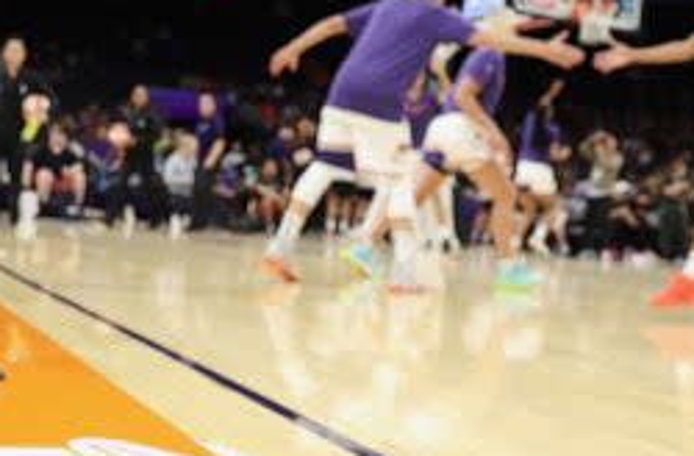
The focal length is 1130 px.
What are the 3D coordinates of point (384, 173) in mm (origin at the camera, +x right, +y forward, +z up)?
(178, 5774, 270)

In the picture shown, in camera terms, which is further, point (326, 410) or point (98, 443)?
point (326, 410)

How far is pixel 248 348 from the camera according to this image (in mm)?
3015

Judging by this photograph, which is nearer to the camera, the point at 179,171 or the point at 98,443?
the point at 98,443

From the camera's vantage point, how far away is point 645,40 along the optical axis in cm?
2642

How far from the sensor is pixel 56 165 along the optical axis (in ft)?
46.1

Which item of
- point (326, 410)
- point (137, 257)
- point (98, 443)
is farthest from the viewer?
point (137, 257)

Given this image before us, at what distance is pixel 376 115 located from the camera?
574 cm

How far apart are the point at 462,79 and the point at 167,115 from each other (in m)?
16.0

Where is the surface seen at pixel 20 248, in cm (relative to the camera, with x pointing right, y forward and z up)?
(-195, 661, -12)

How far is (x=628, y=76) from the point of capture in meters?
27.0

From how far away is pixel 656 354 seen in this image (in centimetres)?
378

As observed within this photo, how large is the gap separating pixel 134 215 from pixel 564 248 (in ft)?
19.0

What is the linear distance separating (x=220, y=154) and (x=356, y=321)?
10.5 m

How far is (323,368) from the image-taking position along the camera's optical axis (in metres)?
2.79

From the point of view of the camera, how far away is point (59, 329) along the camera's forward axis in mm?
3070

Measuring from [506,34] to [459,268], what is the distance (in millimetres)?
3929

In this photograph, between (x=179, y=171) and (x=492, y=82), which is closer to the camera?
(x=492, y=82)

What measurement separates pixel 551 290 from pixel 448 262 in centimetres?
282

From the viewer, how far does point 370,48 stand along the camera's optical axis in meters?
5.70

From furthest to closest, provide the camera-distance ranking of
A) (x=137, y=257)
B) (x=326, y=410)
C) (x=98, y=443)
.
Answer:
(x=137, y=257) → (x=326, y=410) → (x=98, y=443)

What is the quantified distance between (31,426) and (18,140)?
7717 mm

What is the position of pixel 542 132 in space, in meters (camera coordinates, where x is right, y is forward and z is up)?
(1.63, 9.95, 0.81)
